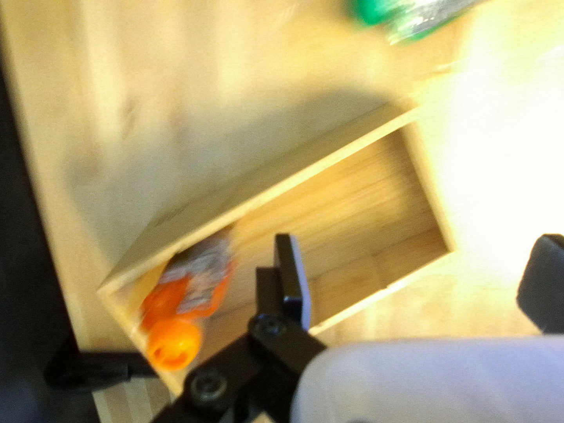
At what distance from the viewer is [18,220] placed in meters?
0.56

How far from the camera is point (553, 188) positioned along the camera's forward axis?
0.38 meters

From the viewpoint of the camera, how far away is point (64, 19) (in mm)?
332

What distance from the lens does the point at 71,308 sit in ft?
1.45

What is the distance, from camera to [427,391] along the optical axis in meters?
0.07

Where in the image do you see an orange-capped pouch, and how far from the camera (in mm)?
(188, 291), 271 mm

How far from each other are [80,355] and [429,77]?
1.528ft

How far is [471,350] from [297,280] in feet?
0.16

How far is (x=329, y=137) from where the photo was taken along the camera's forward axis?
344 mm

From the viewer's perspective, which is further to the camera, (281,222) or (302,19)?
(281,222)

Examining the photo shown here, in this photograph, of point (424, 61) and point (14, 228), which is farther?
point (14, 228)

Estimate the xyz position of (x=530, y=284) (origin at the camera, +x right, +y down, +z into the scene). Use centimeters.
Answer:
(8.8, 2.6, 15.5)

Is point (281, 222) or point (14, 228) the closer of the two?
point (281, 222)

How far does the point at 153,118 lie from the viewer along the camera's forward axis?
1.186 ft

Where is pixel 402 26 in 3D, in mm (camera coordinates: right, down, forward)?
(88, -137, 318)

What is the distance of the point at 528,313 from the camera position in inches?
6.16

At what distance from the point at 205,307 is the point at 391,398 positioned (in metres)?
0.21

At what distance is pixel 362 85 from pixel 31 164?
316 millimetres
